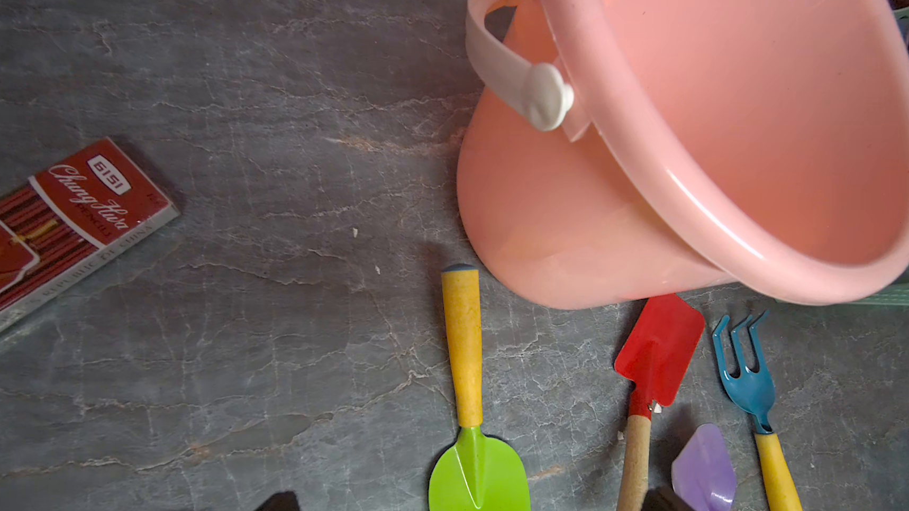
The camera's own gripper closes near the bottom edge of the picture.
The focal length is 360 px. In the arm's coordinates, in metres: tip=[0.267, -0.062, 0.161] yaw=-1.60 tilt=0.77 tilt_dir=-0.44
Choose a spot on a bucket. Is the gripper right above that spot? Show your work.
Bucket: at (719, 138)
Going straight down, the gripper lands at: (387, 438)
Gap right in the picture ≈ 0.181 m
Gap up in the picture ≈ 0.172 m
Picture right, in the arm's axes = (cos(yaw), sin(yaw)) = (cos(-1.60), sin(-1.60)) = (-0.029, -1.000)
Picture up, in the arm's axes = (-sin(yaw), cos(yaw)) = (1.000, -0.029)
Move = gap right · picture right + gap up · picture up = 0.181 · (-0.029, -1.000) + 0.172 · (1.000, -0.029) = (0.167, -0.186) m
New position = tip + move = (0.267, -0.062) + (0.167, -0.186) = (0.434, -0.248) m
Length of the move = √(0.167² + (-0.186)²) = 0.250 m
Lined up (within 0.02 m)? 0.250 ≥ 0.02, so no
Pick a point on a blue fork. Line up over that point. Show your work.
Blue fork: at (747, 388)
Going straight down, the gripper lands at: (387, 438)
Gap right in the picture ≈ 0.355 m
Gap up in the picture ≈ 0.030 m
Picture right, in the arm's axes = (cos(yaw), sin(yaw)) = (cos(-1.60), sin(-1.60)) = (-0.029, -1.000)
Picture up, in the arm's axes = (-sin(yaw), cos(yaw)) = (1.000, -0.029)
Move = gap right · picture right + gap up · picture up = 0.355 · (-0.029, -1.000) + 0.030 · (1.000, -0.029) = (0.020, -0.356) m
New position = tip + move = (0.267, -0.062) + (0.020, -0.356) = (0.287, -0.418) m
Length of the move = √(0.020² + (-0.356)²) = 0.357 m
Lined up already (within 0.02 m)? 0.357 ≥ 0.02, so no
